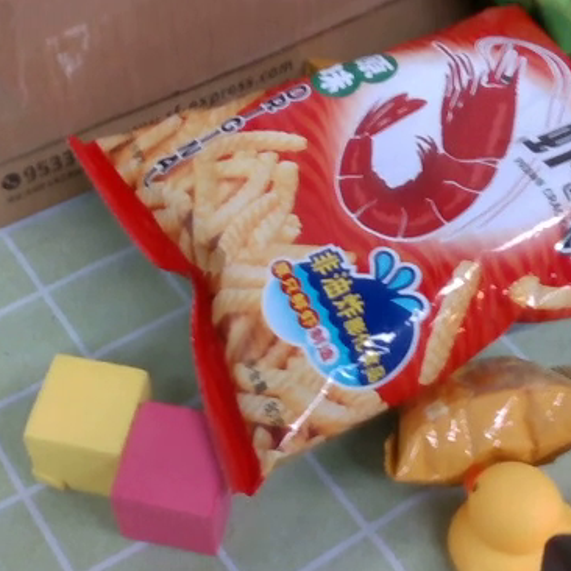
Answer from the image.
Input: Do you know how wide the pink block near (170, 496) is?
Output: About 38mm.
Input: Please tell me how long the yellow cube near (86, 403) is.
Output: About 51mm.
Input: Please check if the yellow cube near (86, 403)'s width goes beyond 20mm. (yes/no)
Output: Yes.
